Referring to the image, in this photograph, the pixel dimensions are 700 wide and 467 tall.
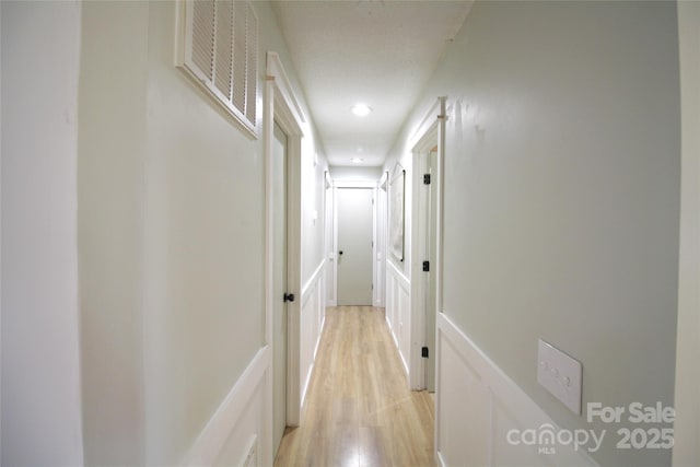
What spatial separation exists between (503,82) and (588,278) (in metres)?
0.72

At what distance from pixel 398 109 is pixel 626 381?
2376mm

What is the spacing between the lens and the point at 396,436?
194 cm

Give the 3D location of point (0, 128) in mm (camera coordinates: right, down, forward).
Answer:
(-546, -164, 452)

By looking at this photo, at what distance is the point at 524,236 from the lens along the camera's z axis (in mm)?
882

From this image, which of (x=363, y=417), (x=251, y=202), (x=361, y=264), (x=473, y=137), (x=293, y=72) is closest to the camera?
(x=251, y=202)

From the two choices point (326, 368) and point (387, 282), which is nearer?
point (326, 368)

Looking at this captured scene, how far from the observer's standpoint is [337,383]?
8.48 ft

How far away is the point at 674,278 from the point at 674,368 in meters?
0.15

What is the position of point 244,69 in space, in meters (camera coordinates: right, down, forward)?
(-0.33, -0.51, 0.90)

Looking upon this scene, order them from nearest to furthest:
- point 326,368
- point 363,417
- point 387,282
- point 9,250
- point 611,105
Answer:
point 9,250 < point 611,105 < point 363,417 < point 326,368 < point 387,282

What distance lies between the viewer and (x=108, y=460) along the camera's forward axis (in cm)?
48

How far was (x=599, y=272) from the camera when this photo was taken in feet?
1.99

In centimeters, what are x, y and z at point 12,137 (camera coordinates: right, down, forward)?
(-53, -15, 46)

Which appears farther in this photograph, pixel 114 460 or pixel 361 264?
pixel 361 264

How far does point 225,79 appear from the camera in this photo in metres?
0.76

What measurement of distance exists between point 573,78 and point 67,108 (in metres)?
1.01

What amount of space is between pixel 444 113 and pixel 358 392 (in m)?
2.24

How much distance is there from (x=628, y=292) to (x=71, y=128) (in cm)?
101

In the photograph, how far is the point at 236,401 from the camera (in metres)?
0.89

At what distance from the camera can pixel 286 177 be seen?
1960 millimetres

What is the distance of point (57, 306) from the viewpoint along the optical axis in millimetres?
460

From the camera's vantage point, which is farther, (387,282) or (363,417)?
(387,282)
